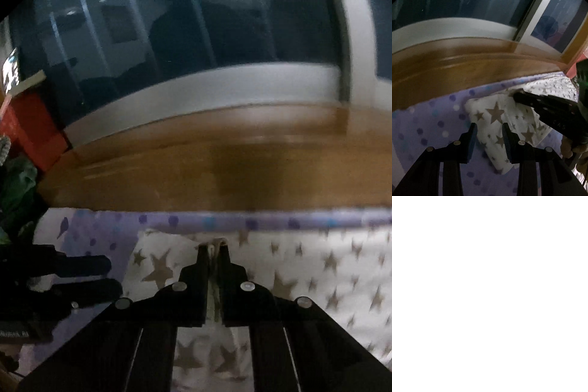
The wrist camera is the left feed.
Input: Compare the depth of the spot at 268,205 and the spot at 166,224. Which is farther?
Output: the spot at 166,224
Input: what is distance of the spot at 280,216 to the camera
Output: 16.7 centimeters
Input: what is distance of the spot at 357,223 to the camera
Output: 12.8 centimeters
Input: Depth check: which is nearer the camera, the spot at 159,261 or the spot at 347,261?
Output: the spot at 347,261
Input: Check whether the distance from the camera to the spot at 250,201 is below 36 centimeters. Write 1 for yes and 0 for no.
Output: 1
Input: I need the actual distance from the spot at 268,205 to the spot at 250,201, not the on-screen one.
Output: 1.8 centimeters
